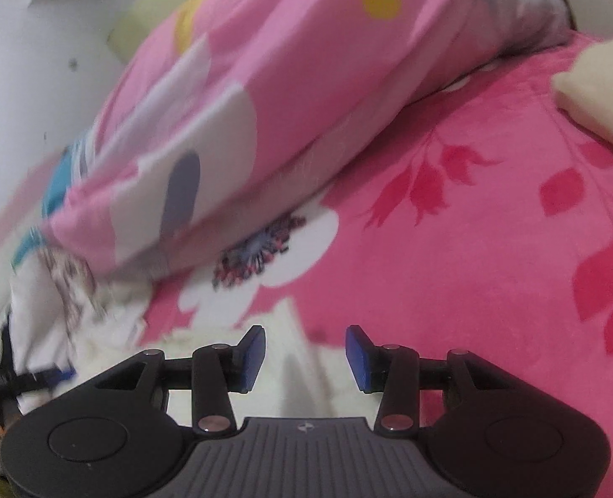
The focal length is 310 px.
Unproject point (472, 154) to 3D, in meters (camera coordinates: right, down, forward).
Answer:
(0.157, -0.091, 0.259)

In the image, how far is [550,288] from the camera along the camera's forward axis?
0.138 m

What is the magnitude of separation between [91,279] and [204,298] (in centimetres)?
32.5

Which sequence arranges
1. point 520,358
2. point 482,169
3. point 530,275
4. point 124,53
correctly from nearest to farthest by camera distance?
point 520,358 → point 530,275 → point 482,169 → point 124,53

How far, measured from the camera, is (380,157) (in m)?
0.341

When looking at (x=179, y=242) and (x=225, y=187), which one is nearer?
(x=225, y=187)

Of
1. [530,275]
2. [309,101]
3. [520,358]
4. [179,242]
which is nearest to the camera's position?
[520,358]

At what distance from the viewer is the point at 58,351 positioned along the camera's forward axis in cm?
41.1

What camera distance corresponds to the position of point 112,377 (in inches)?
2.61

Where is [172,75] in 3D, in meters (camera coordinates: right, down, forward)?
(-0.164, -0.214, 0.316)

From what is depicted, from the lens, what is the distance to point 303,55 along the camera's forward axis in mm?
254

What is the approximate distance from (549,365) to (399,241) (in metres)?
0.152

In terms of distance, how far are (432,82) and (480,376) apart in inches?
15.66

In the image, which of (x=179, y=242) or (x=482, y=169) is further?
(x=179, y=242)

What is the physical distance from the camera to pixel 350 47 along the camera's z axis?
0.264m

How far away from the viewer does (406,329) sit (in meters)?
0.183

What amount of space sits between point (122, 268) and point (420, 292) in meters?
0.436

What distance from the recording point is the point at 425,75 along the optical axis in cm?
30.8

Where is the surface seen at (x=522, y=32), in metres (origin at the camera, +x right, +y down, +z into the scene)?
(0.327, -0.333, 0.302)

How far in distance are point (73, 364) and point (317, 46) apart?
604 millimetres

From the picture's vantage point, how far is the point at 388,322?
195 mm

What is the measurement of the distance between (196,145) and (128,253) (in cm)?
20.7

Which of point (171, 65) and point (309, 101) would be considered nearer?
point (309, 101)
